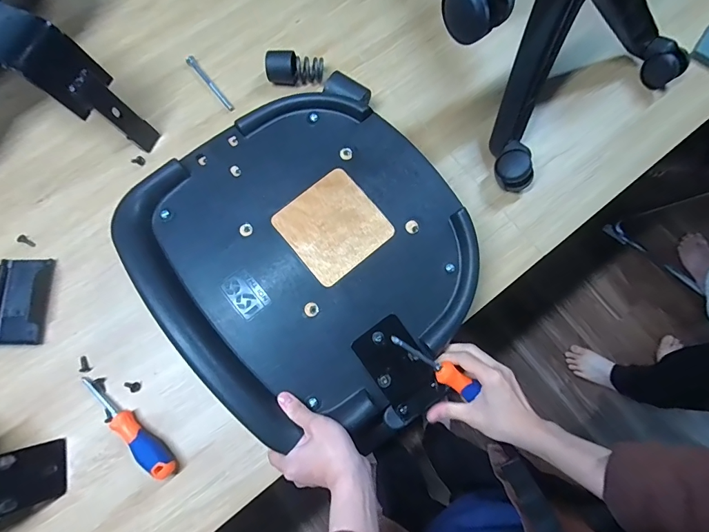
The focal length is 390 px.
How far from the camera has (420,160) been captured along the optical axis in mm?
540

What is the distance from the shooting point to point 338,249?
518 mm

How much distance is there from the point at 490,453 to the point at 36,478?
63.3 centimetres

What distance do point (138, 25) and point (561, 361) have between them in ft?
4.878

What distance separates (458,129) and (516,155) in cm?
10.8

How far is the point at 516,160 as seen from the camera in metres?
0.588

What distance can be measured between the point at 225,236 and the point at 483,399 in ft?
1.292

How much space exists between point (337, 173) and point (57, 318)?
1.539 feet

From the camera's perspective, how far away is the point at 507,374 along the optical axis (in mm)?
476

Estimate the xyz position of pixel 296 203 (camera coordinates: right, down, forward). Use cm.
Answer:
(-7.9, -8.6, 53.2)

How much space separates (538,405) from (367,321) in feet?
3.515

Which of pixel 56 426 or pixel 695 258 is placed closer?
pixel 56 426

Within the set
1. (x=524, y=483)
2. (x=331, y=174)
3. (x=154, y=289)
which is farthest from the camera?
(x=331, y=174)

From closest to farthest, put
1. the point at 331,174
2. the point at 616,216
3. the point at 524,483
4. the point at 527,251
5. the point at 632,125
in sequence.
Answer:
the point at 524,483, the point at 331,174, the point at 527,251, the point at 632,125, the point at 616,216

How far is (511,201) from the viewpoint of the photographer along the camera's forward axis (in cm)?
61.9

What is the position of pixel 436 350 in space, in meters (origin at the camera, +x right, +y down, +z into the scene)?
(0.106, 0.110, 0.503)

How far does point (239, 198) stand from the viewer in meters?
0.541

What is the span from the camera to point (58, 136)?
2.134 ft

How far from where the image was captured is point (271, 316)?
0.496 m

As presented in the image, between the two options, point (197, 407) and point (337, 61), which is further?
point (337, 61)

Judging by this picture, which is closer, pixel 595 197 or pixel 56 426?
pixel 56 426

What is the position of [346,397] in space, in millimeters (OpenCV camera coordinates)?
(-10, 168, 494)

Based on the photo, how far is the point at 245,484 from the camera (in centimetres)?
53.4
